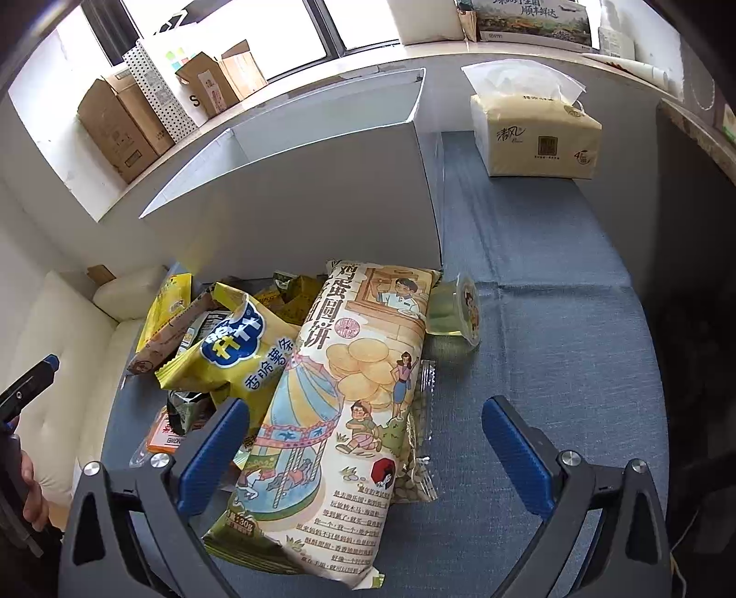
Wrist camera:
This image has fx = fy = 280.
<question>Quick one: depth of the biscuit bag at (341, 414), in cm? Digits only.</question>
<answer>10.4</answer>
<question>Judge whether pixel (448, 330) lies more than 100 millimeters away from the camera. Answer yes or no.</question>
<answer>yes</answer>
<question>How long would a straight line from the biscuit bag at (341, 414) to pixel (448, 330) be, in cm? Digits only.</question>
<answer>8.7</answer>
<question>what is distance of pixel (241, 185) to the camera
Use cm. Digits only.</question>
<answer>17.0</answer>
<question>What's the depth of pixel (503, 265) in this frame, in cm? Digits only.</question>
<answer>19.7</answer>
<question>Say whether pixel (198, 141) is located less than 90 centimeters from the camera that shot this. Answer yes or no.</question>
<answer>yes</answer>
